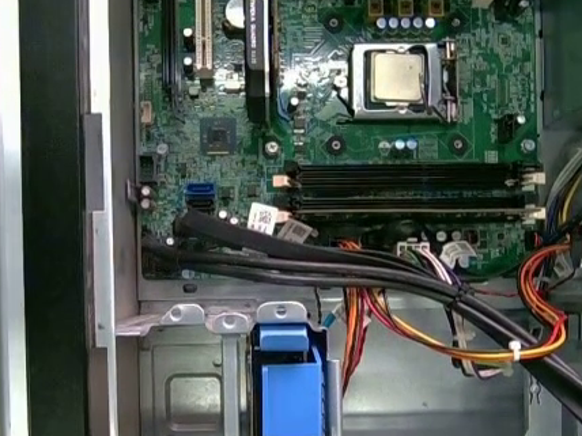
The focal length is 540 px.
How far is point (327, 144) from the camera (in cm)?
32.3
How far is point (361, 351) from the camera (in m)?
0.278
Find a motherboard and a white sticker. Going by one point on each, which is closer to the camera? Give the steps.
Motherboard: pixel (331, 99), depth ~ 32.4 cm
White sticker: pixel (261, 218), depth ~ 25.6 cm
Depths: 25.6 < 32.4
Closer: white sticker
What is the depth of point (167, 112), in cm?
32.2
